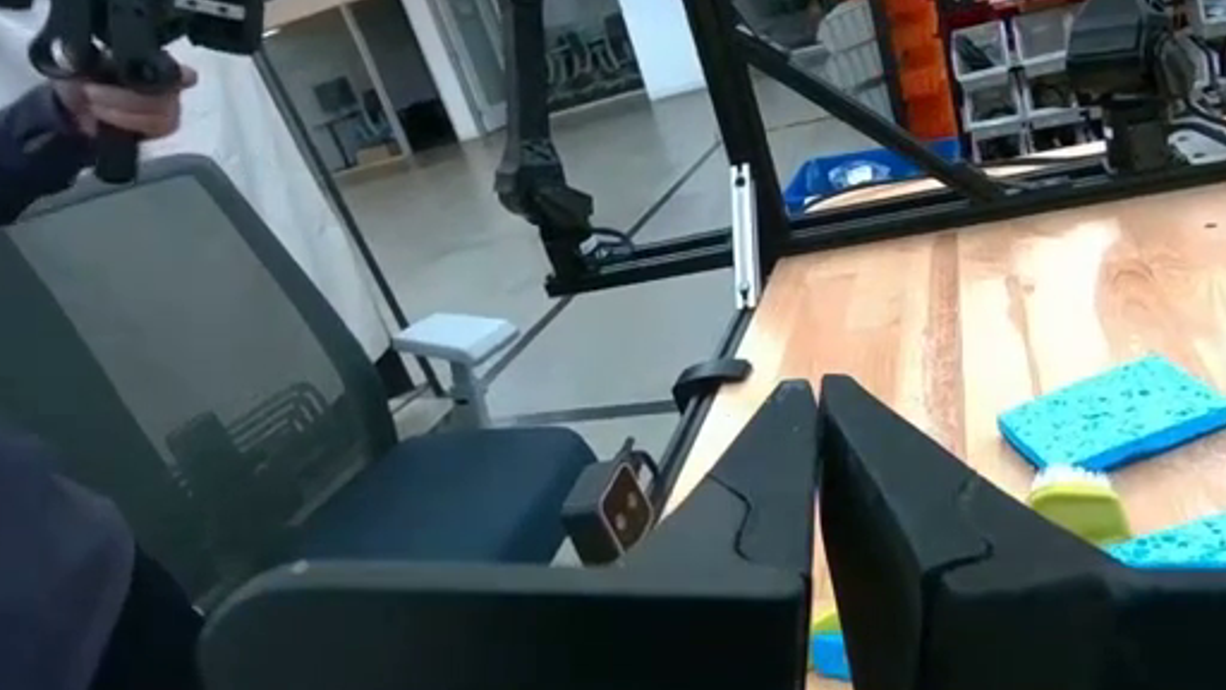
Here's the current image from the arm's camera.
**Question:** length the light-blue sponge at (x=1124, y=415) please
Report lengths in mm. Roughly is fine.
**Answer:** ~107 mm

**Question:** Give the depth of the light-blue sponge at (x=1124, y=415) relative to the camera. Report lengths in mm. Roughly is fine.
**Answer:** ~418 mm

